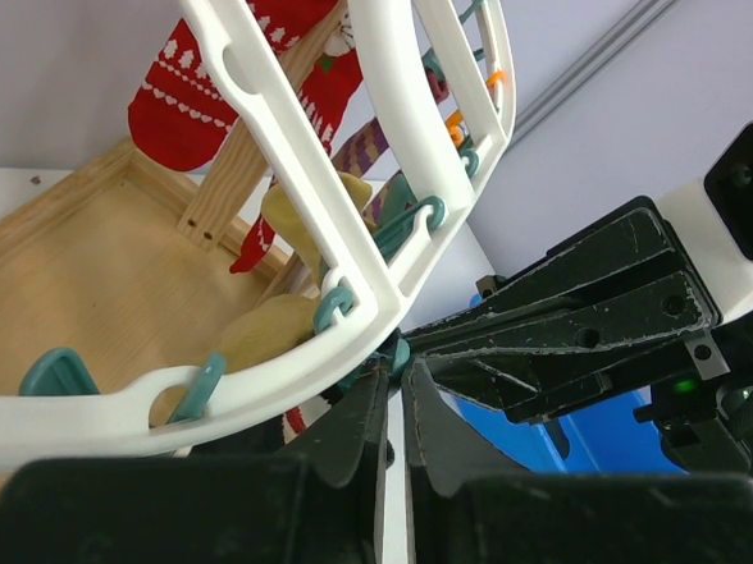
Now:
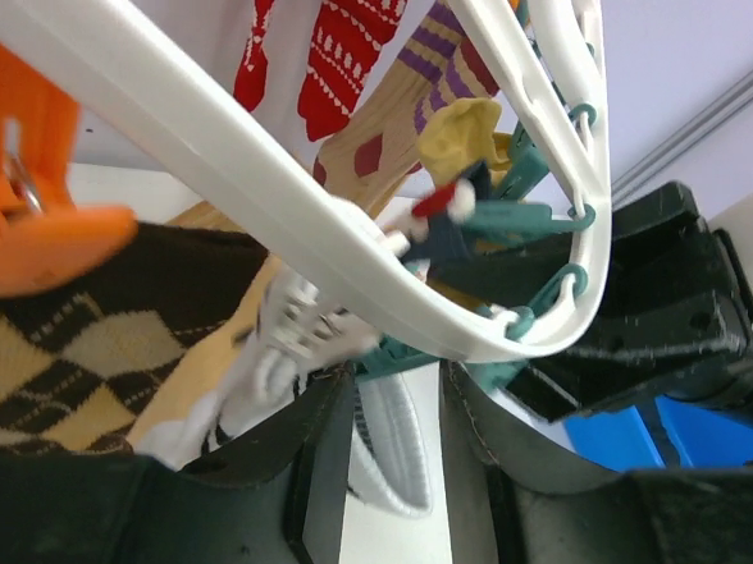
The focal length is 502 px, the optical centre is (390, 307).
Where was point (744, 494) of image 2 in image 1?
on the gripper
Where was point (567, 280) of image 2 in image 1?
moved
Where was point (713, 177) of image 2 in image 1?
[570, 142]
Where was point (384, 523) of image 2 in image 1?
hidden
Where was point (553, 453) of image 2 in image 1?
on the gripper
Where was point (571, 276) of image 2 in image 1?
moved
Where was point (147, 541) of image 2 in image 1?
on the gripper
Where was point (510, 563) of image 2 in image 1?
on the gripper
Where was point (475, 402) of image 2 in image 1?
on the gripper
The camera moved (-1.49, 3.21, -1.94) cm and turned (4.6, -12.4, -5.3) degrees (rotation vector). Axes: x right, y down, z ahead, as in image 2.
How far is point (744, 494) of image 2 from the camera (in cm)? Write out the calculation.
Same point in image 1: it moves with the camera, so can't triangulate
Depth ≈ 3.2 cm
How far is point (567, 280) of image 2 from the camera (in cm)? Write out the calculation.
Same point in image 1: it moved, so can't triangulate
Depth ≈ 18.0 cm
